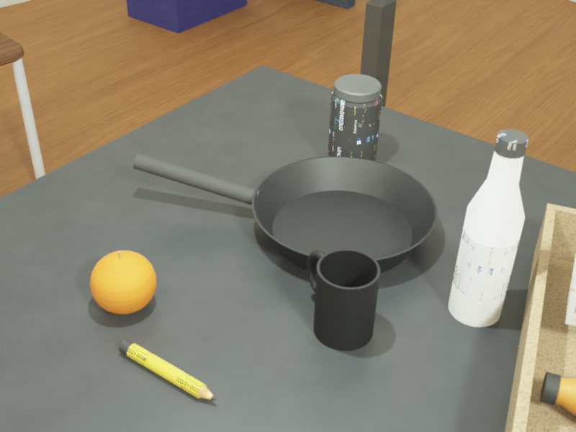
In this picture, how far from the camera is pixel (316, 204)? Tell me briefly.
Looks like 1028 millimetres.

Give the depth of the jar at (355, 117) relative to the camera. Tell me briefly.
The camera is 1031 millimetres from the jar at (355, 117).

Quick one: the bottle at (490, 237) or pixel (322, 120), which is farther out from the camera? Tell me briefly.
Pixel (322, 120), by depth.

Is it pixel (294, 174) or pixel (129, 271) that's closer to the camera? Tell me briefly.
Pixel (129, 271) is nearer.

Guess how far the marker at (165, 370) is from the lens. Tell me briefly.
761 millimetres, roughly.

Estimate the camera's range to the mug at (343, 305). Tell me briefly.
Close to 770 millimetres.

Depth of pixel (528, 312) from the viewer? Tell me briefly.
782 millimetres or so.

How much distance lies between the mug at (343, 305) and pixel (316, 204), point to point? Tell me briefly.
The distance is about 281 millimetres.

